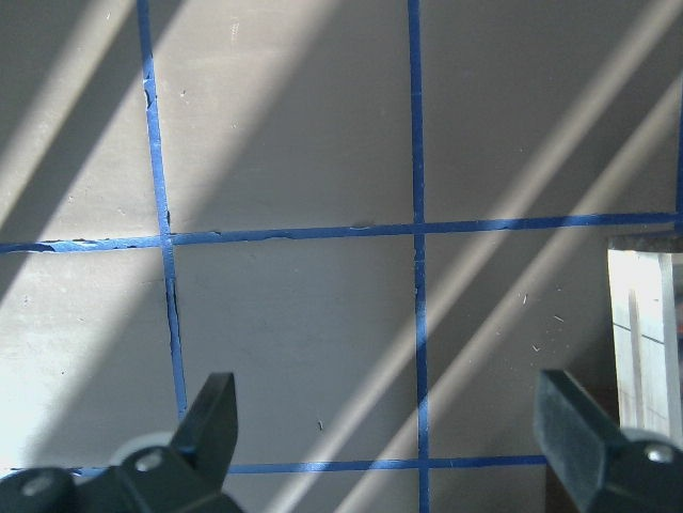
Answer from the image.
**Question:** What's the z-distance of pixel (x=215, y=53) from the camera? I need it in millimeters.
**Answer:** Pixel (x=215, y=53) sits about 438 mm away.

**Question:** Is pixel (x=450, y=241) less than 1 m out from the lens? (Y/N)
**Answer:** Y

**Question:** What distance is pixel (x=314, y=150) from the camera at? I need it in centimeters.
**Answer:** 44.8 cm from the camera.

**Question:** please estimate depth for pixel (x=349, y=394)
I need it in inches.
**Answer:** Somewhere near 19.0 in.

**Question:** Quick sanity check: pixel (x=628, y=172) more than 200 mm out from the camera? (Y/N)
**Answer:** Y

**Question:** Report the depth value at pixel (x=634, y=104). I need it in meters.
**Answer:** Roughly 0.437 m.

